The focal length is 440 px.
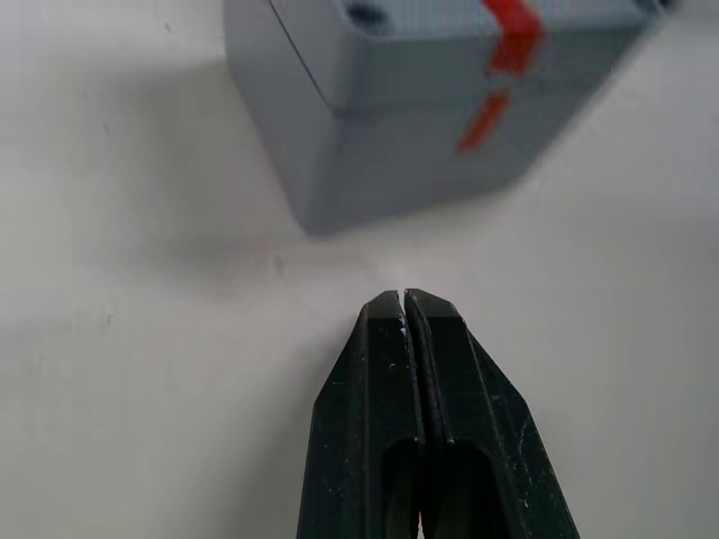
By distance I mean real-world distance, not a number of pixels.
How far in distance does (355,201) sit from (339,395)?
5.7 cm

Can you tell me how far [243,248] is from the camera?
0.11 meters

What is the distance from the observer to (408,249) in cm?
12.5

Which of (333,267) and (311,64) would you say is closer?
(311,64)

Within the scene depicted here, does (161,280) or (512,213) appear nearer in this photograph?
(161,280)

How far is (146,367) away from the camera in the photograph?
0.09 m

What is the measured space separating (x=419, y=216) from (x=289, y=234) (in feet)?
0.13

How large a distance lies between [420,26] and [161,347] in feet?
0.27

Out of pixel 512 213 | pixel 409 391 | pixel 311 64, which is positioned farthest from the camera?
pixel 512 213

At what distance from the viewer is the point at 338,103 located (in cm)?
8.2

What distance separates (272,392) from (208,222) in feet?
0.15

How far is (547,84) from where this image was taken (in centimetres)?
10.2

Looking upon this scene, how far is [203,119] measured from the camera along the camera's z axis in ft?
0.42

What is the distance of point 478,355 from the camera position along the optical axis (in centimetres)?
7.1

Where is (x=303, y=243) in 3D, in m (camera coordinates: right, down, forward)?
(-0.015, -0.007, 0.118)

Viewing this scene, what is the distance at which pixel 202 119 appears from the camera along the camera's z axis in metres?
0.13

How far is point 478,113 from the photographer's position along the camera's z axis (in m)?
0.10

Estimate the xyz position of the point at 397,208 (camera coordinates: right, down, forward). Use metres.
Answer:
(0.010, -0.017, 0.124)

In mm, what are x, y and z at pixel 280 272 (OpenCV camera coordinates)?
(-21, 1, 113)

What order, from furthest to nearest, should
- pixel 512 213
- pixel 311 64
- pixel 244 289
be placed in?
pixel 512 213 > pixel 244 289 > pixel 311 64

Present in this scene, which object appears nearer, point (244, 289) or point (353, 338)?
point (353, 338)

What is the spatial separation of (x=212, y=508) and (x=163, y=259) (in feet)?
0.18
